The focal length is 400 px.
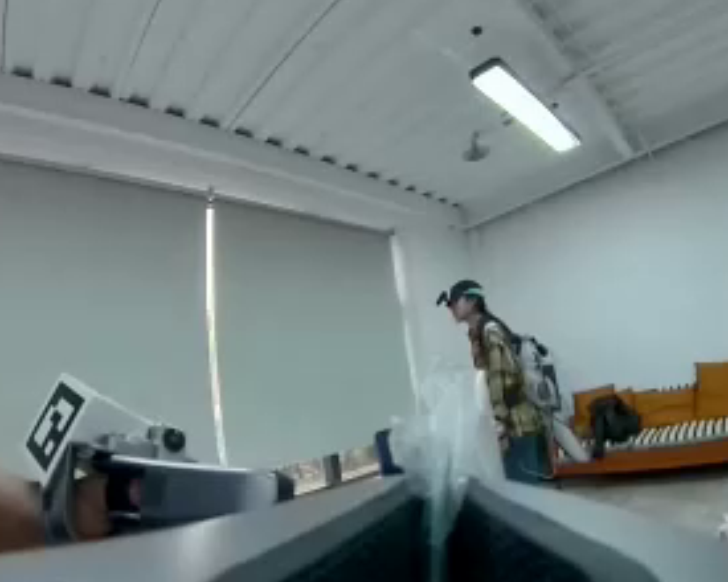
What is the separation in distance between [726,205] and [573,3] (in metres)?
2.169

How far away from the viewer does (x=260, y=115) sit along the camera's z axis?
252.6cm

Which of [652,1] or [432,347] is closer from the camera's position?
[652,1]

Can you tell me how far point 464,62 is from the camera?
215.0 cm

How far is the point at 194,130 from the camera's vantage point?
248.0cm

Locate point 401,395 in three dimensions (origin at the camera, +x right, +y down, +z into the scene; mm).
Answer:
(306, 922, 3434)

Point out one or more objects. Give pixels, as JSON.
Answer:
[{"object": "thin clear strip", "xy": [424, 437]}]

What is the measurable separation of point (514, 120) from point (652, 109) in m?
1.237

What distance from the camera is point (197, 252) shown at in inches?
103.92

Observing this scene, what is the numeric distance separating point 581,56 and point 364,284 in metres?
2.448

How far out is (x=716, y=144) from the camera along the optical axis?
2.422 metres

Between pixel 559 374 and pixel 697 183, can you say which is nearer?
pixel 697 183

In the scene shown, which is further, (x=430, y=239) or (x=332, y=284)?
(x=430, y=239)

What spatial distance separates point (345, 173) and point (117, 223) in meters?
1.738

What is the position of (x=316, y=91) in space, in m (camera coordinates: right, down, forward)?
(-0.329, -1.235, 2.349)

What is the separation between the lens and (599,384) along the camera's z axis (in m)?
3.174

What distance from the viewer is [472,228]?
440.9cm

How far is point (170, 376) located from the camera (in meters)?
2.363
